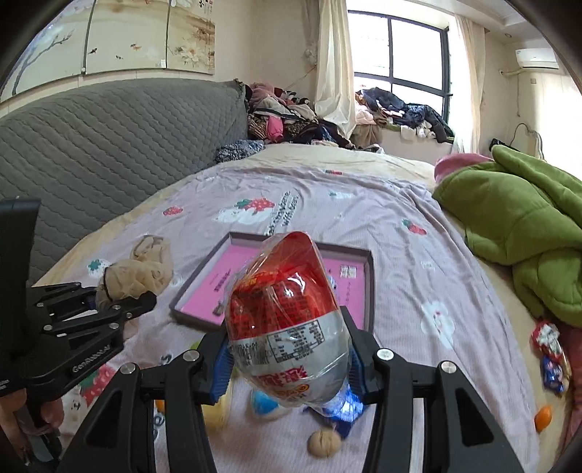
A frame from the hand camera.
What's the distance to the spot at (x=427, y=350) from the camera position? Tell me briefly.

Close to 25.8 centimeters.

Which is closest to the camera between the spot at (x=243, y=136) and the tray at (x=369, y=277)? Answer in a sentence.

The tray at (x=369, y=277) sits closer.

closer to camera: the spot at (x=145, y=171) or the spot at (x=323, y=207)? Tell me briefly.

Looks like the spot at (x=323, y=207).

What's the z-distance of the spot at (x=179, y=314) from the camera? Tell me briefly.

Approximately 30.5 centimeters.

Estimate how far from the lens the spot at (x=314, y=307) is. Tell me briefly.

Maybe 7.8 centimeters.

